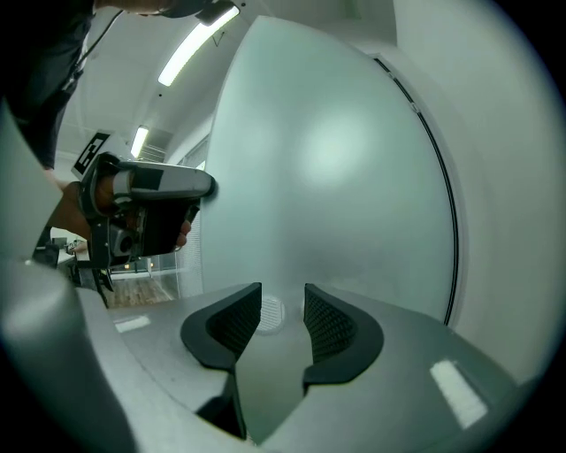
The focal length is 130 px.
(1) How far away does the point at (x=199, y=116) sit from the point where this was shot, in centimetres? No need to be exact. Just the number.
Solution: 145
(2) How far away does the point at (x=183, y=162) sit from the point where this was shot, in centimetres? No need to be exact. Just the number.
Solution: 148
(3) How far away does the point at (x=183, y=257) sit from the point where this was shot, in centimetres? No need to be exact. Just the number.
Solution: 123
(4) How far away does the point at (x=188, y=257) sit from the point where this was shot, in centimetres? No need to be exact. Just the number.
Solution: 117
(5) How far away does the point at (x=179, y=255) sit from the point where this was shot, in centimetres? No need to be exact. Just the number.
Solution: 130
